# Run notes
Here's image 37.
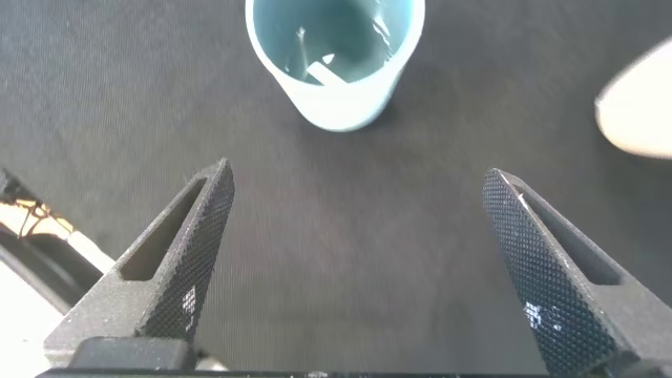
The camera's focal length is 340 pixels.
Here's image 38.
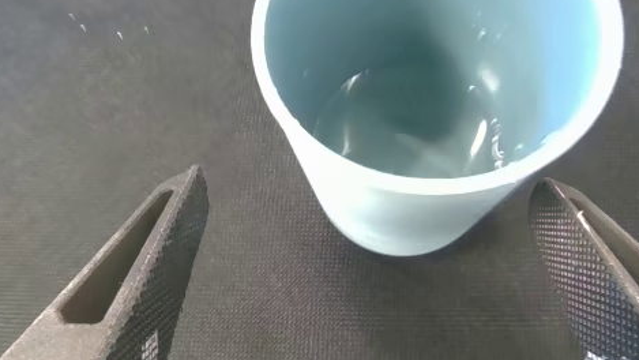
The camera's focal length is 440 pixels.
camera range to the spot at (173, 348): 0.170 m
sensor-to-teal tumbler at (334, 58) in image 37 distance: 0.237 m
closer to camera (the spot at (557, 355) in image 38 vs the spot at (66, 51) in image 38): The spot at (557, 355) in image 38
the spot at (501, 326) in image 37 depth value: 0.232 m
